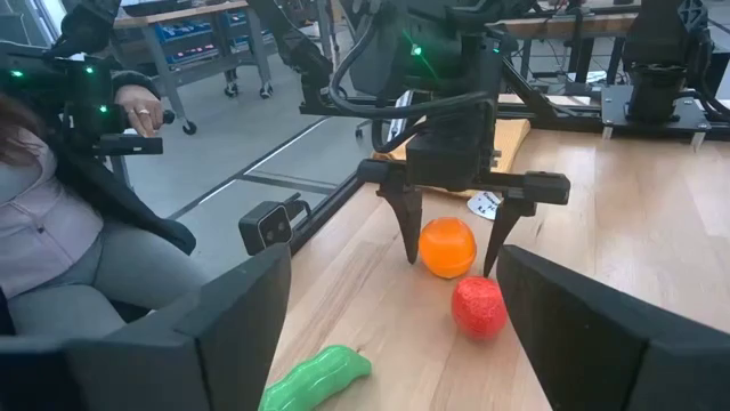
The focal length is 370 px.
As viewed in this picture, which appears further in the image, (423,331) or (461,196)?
(461,196)

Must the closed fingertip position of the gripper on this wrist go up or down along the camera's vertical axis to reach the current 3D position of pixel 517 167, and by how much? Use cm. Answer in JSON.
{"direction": "up", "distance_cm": 6.6}

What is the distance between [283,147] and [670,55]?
2842mm

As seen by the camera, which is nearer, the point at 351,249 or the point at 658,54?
the point at 351,249

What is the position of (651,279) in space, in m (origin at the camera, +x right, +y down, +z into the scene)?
(0.248, 0.067, 0.315)

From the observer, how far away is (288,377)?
0.788 ft

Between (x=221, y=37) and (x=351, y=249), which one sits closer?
(x=351, y=249)

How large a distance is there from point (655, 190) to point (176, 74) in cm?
418.4

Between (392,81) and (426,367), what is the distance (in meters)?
0.208

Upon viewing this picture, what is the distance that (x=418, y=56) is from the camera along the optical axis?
26.0 cm

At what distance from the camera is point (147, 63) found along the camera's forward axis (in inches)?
140.59

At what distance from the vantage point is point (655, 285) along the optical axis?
1.013ft

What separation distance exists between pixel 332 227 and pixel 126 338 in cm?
38.5

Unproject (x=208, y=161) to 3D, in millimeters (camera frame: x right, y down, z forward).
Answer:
(-1272, -325, 3009)

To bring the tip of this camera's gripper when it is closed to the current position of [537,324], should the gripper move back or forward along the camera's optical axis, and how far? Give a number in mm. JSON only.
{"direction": "back", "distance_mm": 22}

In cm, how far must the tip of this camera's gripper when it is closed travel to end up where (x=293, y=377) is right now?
17.1

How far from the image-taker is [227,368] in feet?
0.219

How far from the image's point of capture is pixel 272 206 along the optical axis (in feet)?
1.251

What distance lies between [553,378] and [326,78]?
0.779 m

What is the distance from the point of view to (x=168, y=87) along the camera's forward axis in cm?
351.5

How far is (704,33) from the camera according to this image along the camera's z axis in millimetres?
468

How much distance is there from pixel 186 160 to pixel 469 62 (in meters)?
3.220

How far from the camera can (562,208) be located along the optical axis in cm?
41.6

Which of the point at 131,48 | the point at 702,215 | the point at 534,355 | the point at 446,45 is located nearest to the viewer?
the point at 534,355

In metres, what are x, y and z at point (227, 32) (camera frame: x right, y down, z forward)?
(-1.459, -1.803, 3.926)

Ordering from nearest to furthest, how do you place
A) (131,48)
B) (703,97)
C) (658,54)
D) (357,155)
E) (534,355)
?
(534,355) → (658,54) → (703,97) → (357,155) → (131,48)

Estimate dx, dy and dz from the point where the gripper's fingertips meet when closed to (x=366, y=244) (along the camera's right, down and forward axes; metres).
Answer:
(-0.008, 0.029, 0.294)
